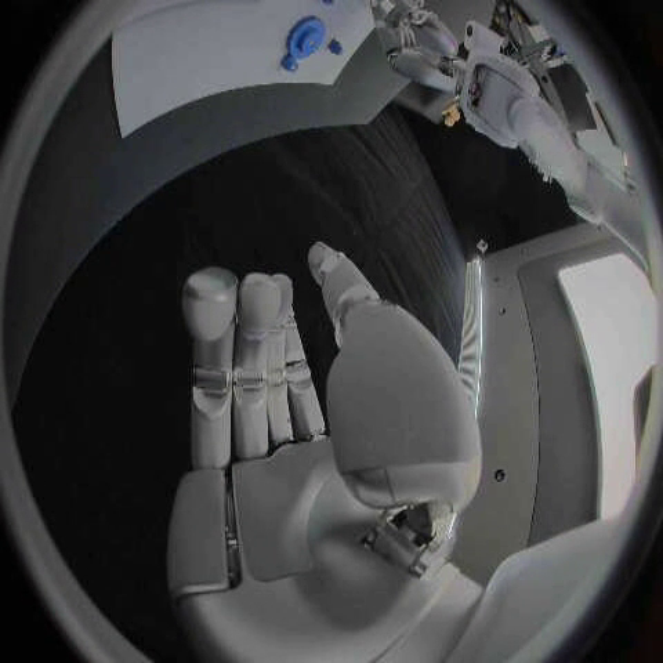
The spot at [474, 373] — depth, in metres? 1.443 metres
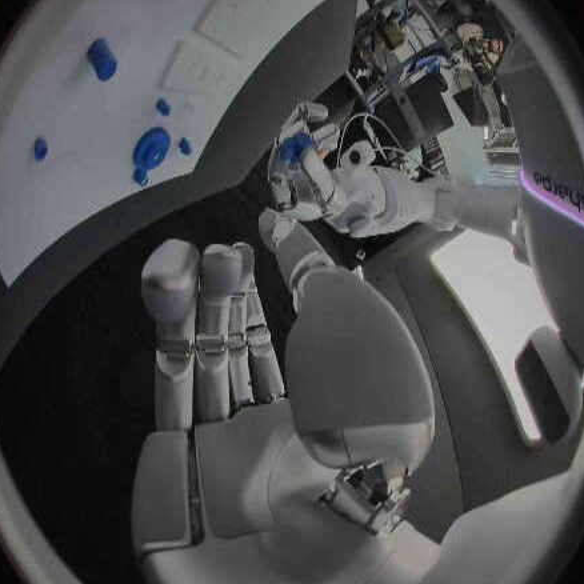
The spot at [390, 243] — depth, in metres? 2.657 metres
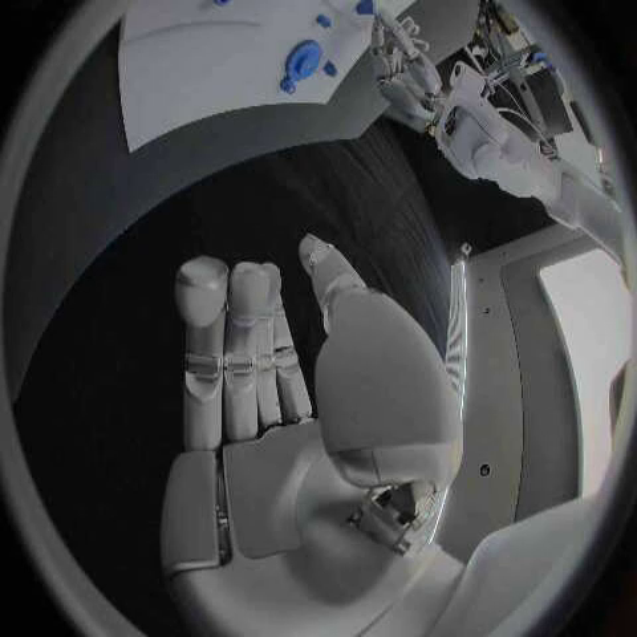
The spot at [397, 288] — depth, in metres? 1.128 metres
